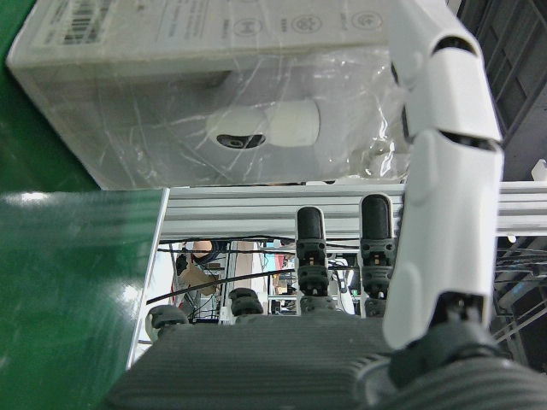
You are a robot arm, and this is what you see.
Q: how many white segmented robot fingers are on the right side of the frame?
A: Just one
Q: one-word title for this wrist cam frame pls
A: Packaging
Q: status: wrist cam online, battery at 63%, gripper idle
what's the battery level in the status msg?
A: 63%
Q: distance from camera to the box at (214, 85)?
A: Its depth is about 13.5 cm.
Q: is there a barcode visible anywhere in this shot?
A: Yes, there is
